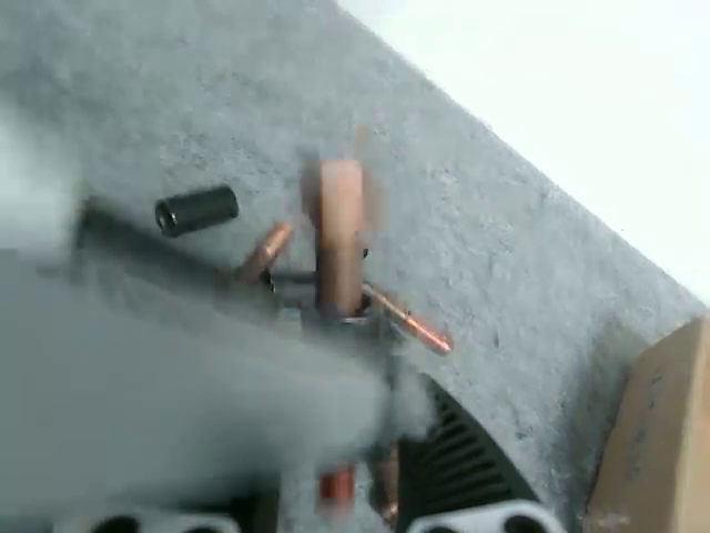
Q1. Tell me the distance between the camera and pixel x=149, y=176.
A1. Approx. 24.6 centimeters.

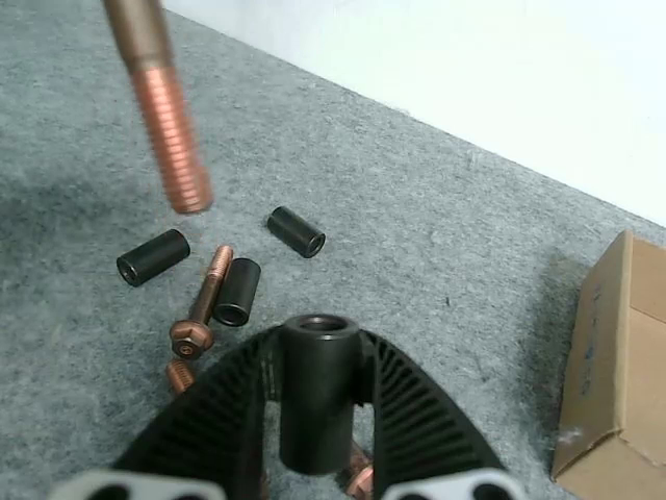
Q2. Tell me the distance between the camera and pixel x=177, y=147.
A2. Approx. 9.1 centimeters.

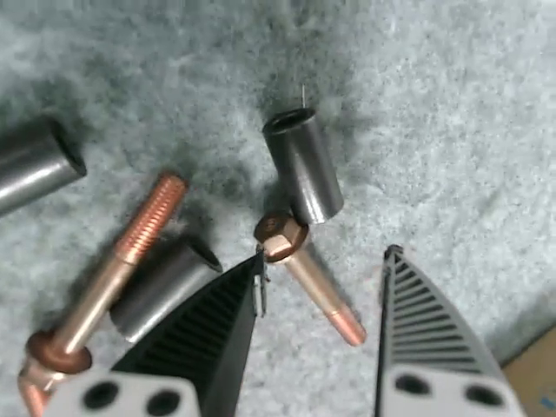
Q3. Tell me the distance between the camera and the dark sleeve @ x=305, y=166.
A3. Approx. 12.1 centimeters.

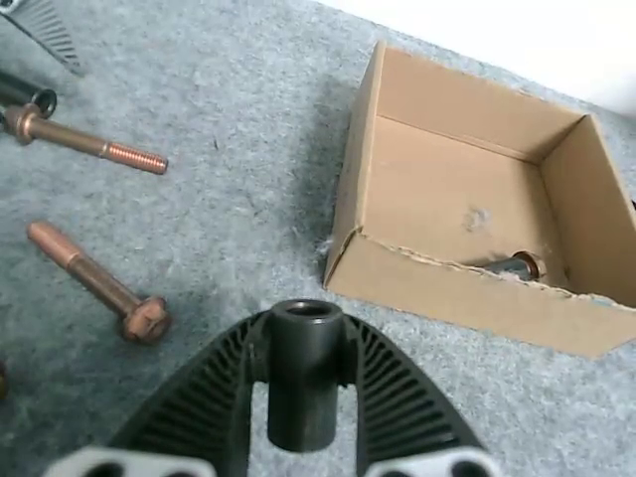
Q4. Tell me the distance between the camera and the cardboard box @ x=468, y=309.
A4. Approx. 21.2 centimeters.

